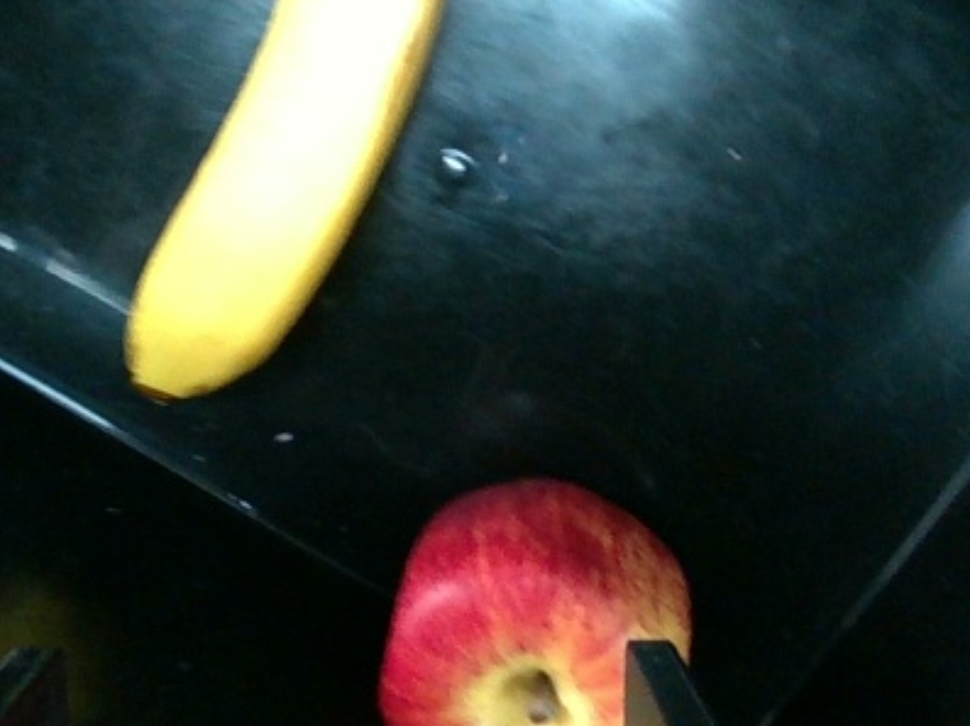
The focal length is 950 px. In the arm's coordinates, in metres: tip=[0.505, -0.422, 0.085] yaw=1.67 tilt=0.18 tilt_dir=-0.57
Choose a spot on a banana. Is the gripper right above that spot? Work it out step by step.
Banana: at (316, 77)
Where the gripper would land: (410, 463)
Error right in the picture ≈ -0.014 m
Error up in the picture ≈ 0.100 m
Picture right, in the arm's axes = (cos(yaw), sin(yaw)) = (cos(1.67), sin(1.67)) = (-0.099, 0.995)
Picture up, in the arm's axes = (-sin(yaw), cos(yaw)) = (-0.995, -0.099)
Move = error right * picture right + error up * picture up = -0.014 * (-0.099, 0.995) + 0.100 * (-0.995, -0.099) = (-0.098, -0.024) m
Goal = tip + move = (0.505, -0.422) + (-0.098, -0.024) = (0.407, -0.446) m
Length of the move = sqrt((-0.098)^2 + (-0.024)^2) = 0.101 m
Lined up (within 0.02 m)? 0.101 >= 0.02, so no
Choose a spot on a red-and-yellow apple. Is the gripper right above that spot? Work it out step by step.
Red-and-yellow apple: at (536, 651)
Where the gripper would land: (410, 463)
Error right in the picture ≈ 0.033 m
Error up in the picture ≈ -0.015 m
Picture right, in the arm's axes = (cos(yaw), sin(yaw)) = (cos(1.67), sin(1.67)) = (-0.099, 0.995)
Picture up, in the arm's axes = (-sin(yaw), cos(yaw)) = (-0.995, -0.099)
Move = error right * picture right + error up * picture up = 0.033 * (-0.099, 0.995) + (-0.015) * (-0.995, -0.099) = (0.012, 0.034) m
Goal = tip + move = (0.505, -0.422) + (0.012, 0.034) = (0.517, -0.388) m
Length of the move = sqrt(0.012^2 + 0.034^2) = 0.036 m
Lined up (within 0.02 m)? 0.036 >= 0.02, so no
